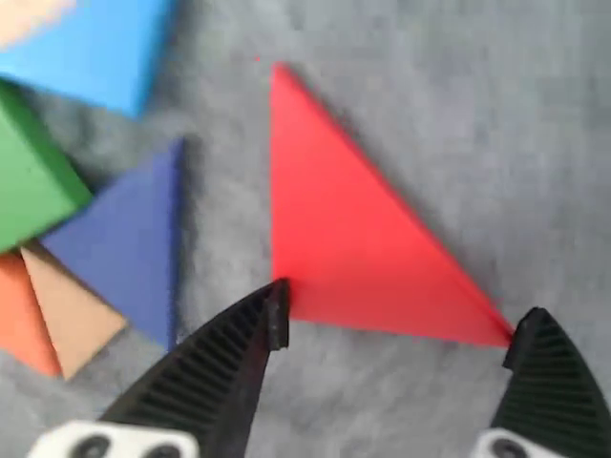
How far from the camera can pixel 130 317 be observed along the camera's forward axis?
0.387 feet

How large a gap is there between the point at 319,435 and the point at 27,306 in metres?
0.10

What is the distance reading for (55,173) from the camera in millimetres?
101

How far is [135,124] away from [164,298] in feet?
0.15

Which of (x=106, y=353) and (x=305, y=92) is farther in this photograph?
(x=106, y=353)

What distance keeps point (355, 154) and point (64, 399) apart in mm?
126

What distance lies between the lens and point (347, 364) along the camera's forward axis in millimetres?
131

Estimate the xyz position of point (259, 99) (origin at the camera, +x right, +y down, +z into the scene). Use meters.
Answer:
(-0.009, -0.028, 0.096)

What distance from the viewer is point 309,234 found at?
4.25 inches

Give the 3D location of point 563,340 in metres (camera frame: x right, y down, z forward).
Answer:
(0.059, 0.026, 0.097)

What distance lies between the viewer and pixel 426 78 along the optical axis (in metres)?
0.09

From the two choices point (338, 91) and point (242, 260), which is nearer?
point (338, 91)

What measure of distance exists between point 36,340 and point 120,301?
1.37 inches

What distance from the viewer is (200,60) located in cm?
9.3

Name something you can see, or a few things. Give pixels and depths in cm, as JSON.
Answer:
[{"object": "red triangle", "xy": [353, 239], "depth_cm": 10.7}]

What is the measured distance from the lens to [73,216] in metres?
0.10

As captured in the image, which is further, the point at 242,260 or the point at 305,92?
the point at 242,260

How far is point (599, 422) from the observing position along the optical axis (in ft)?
0.25
